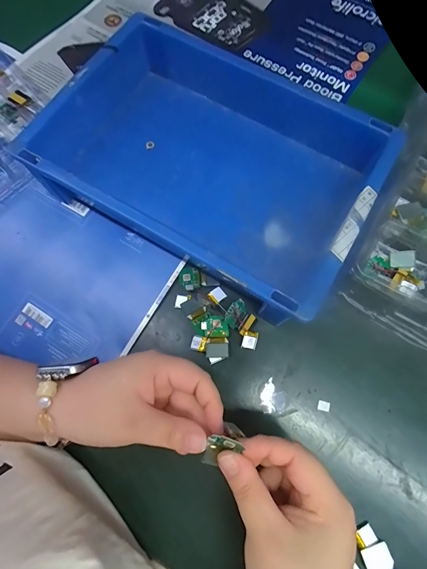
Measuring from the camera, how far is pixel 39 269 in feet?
1.076

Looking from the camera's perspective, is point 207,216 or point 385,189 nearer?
point 385,189

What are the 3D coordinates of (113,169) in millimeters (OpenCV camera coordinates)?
(-104, -120, 324)

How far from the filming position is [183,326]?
0.304 meters

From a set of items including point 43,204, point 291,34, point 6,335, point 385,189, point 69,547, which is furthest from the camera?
point 291,34

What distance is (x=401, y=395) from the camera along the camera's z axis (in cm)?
28.8

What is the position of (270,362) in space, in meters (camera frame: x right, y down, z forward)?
(0.053, 0.074, 0.294)

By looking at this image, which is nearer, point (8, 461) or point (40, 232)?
point (8, 461)

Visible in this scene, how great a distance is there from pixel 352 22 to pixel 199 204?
0.347 m

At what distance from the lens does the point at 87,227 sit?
0.332 meters

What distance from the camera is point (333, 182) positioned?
329 mm

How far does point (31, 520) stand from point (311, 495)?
166 millimetres

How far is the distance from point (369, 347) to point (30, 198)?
1.242ft

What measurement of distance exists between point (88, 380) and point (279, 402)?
6.57 inches

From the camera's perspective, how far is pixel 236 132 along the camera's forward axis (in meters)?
0.353

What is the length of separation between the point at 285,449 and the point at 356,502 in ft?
0.403

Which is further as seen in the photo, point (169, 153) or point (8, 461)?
point (169, 153)

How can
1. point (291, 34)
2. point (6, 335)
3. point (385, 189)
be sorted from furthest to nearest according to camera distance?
1. point (291, 34)
2. point (6, 335)
3. point (385, 189)

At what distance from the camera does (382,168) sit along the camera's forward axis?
27.9 cm

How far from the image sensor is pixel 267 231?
0.312 metres

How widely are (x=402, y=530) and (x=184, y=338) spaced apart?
24.5cm

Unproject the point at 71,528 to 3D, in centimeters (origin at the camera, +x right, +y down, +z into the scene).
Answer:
(-8.8, 15.2, 19.5)

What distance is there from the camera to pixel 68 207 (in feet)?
1.108
